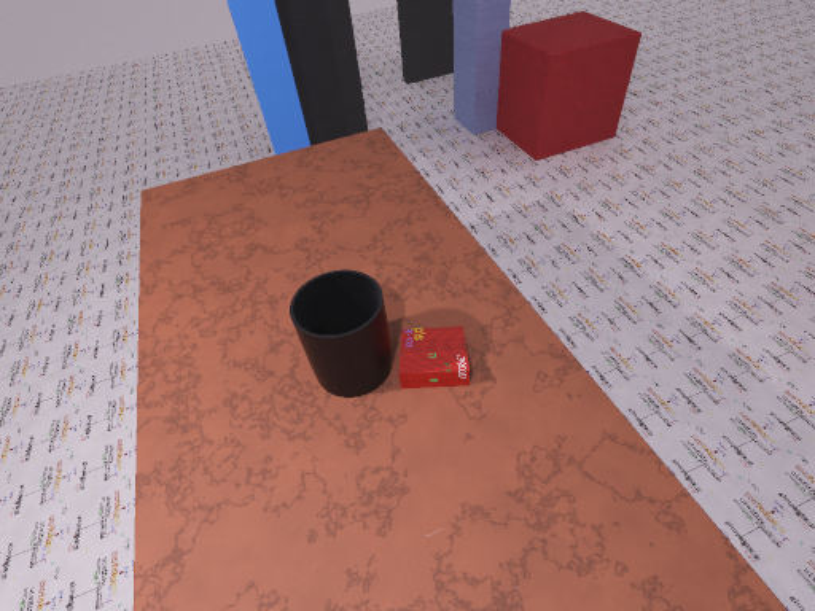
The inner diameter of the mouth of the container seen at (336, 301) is 9 cm.
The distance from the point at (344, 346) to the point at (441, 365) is 12 cm.
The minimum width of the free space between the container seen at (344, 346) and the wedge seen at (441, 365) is 1 cm.
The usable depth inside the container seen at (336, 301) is 11 cm.
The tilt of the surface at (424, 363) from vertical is 72 deg.
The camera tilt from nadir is 43 deg.
